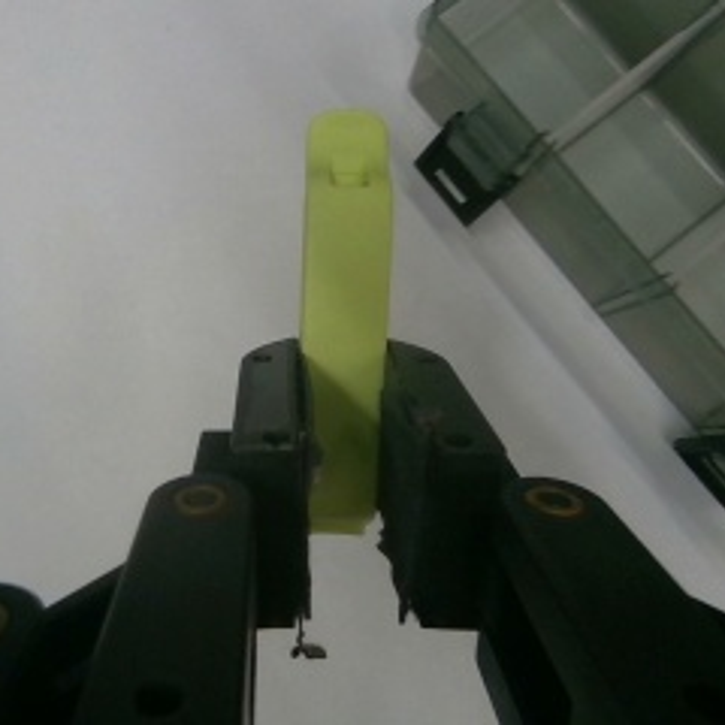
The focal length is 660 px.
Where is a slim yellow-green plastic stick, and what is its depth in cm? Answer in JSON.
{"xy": [348, 158], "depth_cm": 8.3}
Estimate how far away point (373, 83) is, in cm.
21.8
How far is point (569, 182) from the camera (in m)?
0.17
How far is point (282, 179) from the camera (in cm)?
21.5
